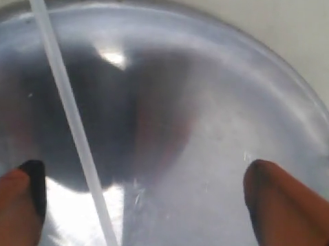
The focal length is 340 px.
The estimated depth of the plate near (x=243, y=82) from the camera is 6.2 inches.
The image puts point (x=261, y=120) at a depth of 6.5 inches.
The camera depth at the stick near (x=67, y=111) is 5.5 inches.
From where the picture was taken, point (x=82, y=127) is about 5.7 inches away.
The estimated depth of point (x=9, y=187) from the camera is 3.6 inches.
